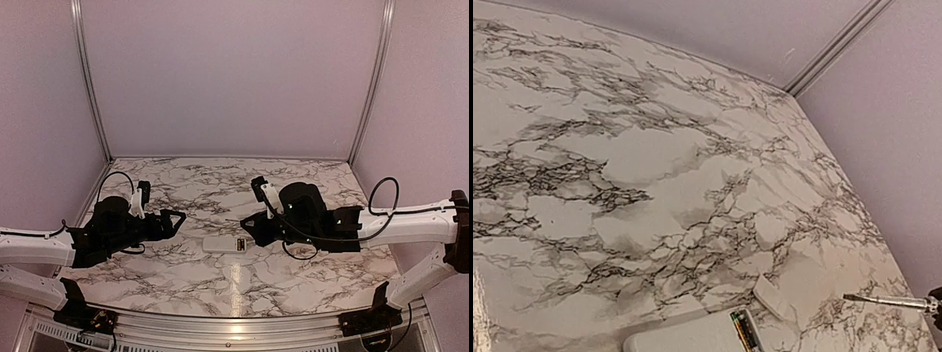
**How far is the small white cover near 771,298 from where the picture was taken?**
14 in

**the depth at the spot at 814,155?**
28 in

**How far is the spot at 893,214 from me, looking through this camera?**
29 in

